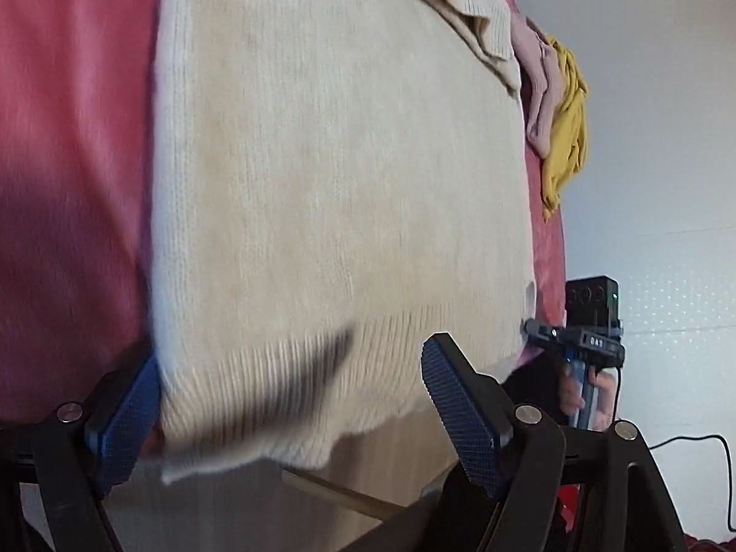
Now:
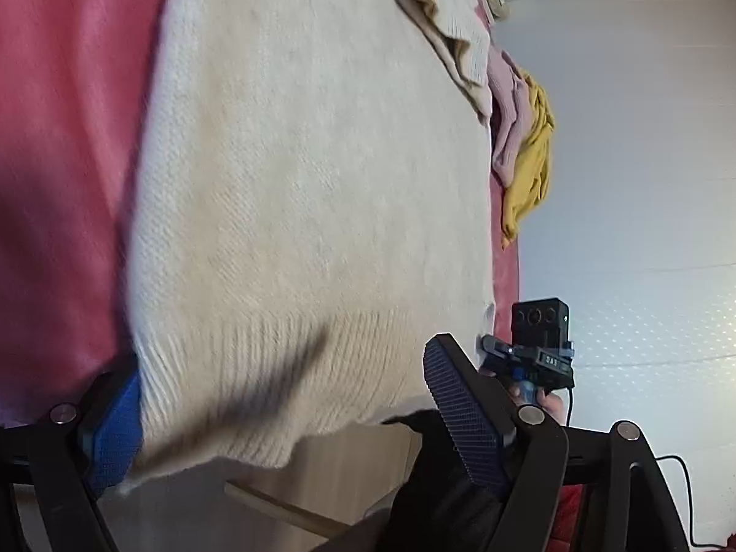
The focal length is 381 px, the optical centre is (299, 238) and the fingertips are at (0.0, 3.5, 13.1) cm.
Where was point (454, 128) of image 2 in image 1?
[481, 109]
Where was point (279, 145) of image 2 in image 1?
[291, 169]
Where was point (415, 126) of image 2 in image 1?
[438, 122]
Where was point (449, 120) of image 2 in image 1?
[475, 102]
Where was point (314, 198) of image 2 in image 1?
[333, 214]
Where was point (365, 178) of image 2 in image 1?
[386, 184]
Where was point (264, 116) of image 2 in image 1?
[272, 143]
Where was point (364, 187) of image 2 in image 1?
[386, 193]
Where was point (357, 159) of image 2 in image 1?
[376, 166]
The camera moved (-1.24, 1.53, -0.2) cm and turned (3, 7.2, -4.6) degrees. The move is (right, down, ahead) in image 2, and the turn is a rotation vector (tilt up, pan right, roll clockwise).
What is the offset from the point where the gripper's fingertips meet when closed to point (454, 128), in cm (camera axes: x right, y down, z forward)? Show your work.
In image 1: (481, 109)
Lens distortion: too large to triangulate
Estimated depth ≈ 30.9 cm
Right of the camera ≈ 13.8 cm
Down from the camera ≈ -9.7 cm
Offset = (right, down, depth) - fingertips = (13.8, -9.7, 30.9) - (0.0, 3.5, 13.1) = (13.8, -13.2, 17.8) cm
Between the fingers? no
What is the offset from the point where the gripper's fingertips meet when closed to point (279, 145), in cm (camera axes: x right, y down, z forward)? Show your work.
In image 1: (291, 169)
Lens distortion: small
With the camera's turn undone = (291, 169) rotated by (-3, -7.2, 4.6) degrees = (248, 187)
Shift in y = 187 - 145 = 42 px
Pixels from centre = 187 - 238 = -51 px
Depth = (focal length * move down - pixels from centre * move ahead) / shift = (381 * 1.53 - (-51) * (-0.2)) / 42 = (582.93 - 10.2) / 42 = 572.73 / 42 = 13.6 cm
Right of the camera = (x - centre x) * depth / focal length = (279 - 299) * 13.6 / 381 = -0.7 cm
Down from the camera = (y - centre y) * depth / focal length = (145 - 238) * 13.6 / 381 = -3.3 cm
Offset = (right, down, depth) - fingertips = (-0.7, -3.3, 13.6) - (0.0, 3.5, 13.1) = (-0.7, -6.8, 0.5) cm
Between the fingers? no
